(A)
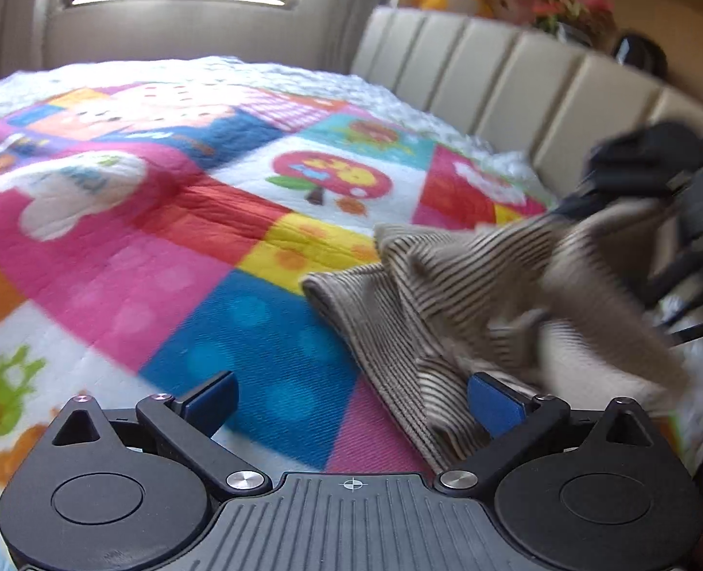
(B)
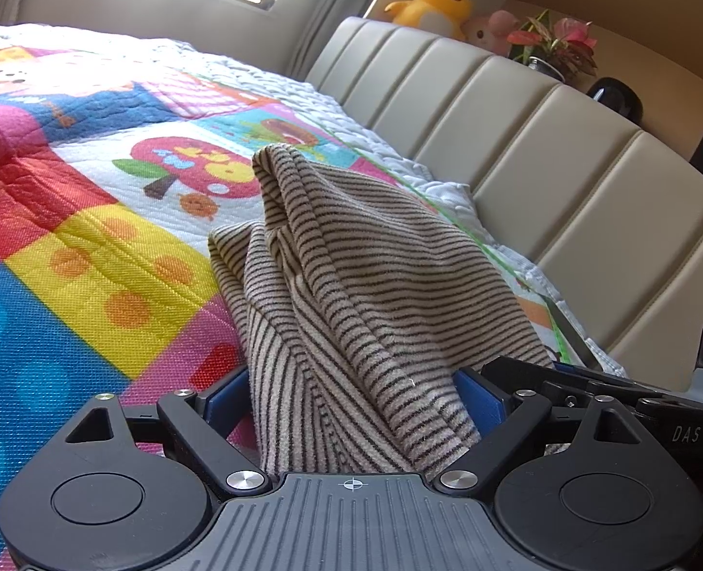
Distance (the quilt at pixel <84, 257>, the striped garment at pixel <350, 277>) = 136 mm
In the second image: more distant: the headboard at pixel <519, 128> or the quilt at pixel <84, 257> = the headboard
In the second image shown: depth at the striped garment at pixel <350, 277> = 127 mm
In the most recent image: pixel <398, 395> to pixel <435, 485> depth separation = 46 mm
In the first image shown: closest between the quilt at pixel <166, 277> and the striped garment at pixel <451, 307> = the striped garment
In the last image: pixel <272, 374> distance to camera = 110 mm
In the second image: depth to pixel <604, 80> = 776 mm
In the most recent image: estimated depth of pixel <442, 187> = 580 mm
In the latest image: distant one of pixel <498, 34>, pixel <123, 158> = pixel <498, 34>
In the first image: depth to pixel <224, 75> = 758 mm
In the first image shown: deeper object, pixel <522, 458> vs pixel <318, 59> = pixel <318, 59>
